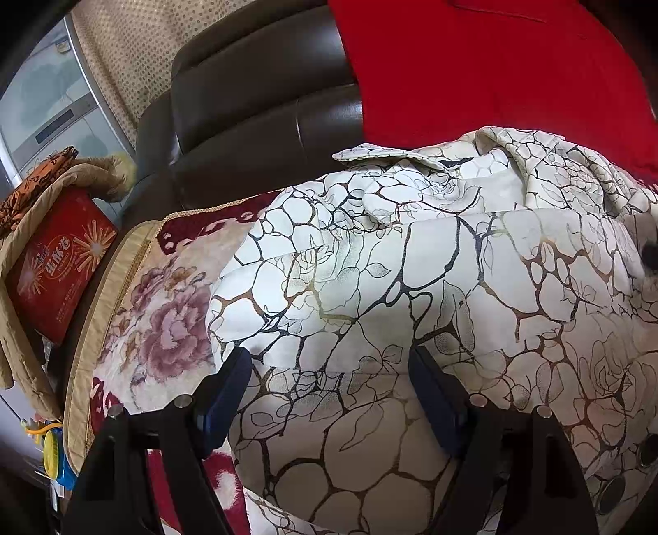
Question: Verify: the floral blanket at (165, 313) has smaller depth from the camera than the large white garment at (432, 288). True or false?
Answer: False.

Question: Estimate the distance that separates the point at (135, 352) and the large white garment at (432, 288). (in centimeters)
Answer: Best guess: 34.7 cm.

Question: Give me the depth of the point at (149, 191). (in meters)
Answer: I'd estimate 0.499 m.

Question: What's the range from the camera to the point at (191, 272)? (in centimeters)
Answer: Depth: 31.6 cm.

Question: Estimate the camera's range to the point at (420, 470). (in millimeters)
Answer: The camera is 65 mm from the point at (420, 470).

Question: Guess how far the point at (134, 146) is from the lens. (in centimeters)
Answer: Its depth is about 66.4 cm.

